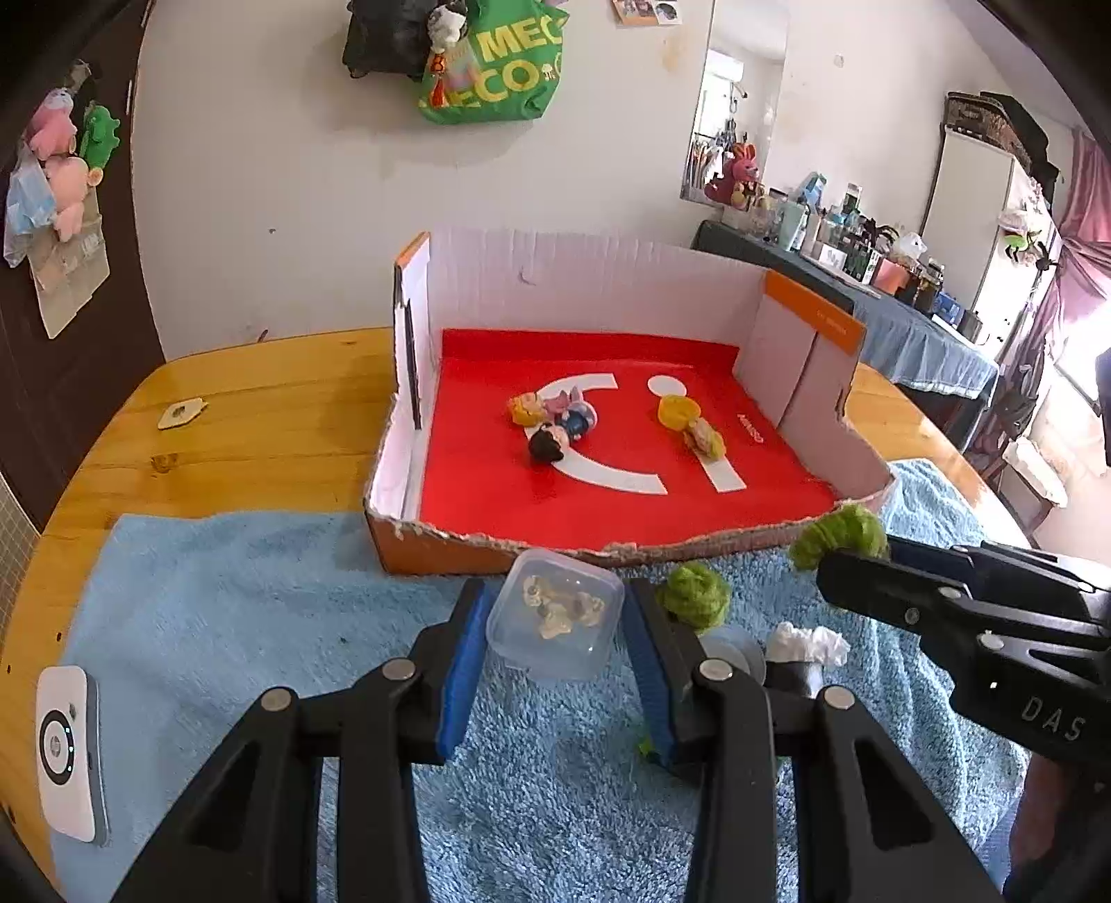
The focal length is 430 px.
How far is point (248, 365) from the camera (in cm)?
32.0
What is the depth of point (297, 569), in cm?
17.3
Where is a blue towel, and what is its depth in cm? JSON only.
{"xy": [242, 611], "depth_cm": 15.3}
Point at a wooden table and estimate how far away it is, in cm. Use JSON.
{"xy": [263, 416], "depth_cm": 26.7}
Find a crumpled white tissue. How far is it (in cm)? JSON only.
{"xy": [806, 643], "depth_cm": 15.4}
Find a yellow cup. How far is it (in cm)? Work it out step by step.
Position in the image: (676, 410)
Opposite edges: (656, 410), (700, 416)
Apparent span = sqrt((700 - 656)^2 + (416 - 410)^2) = 44 px
Physical span ≈ 3.2 cm
Distance from the camera = focal length * physical span / apparent span = 430 * 3.2 / 44 = 31.3 cm
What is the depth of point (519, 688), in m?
0.153
